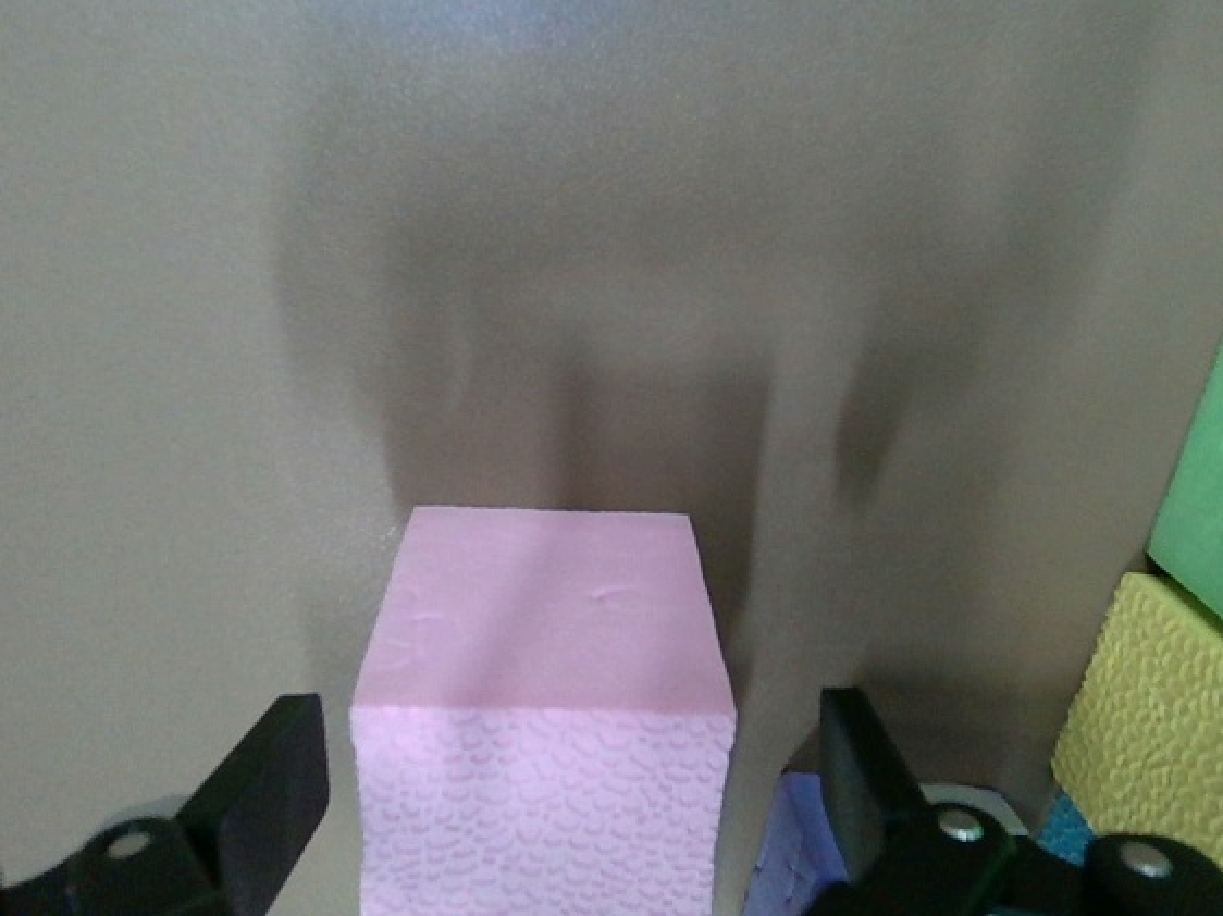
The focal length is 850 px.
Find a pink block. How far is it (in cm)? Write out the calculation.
Position in the image: (542, 710)
Edges: (351, 711), (734, 711)
Span in the image = 734 − 351 = 383 px
Real span ≈ 5.7 cm
Distance from the camera = focal length × real span / span in the image = 850 × 5.7 / 383 = 12.7 cm
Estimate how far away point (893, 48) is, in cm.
15.4
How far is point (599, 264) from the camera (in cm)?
16.5
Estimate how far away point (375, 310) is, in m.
0.167
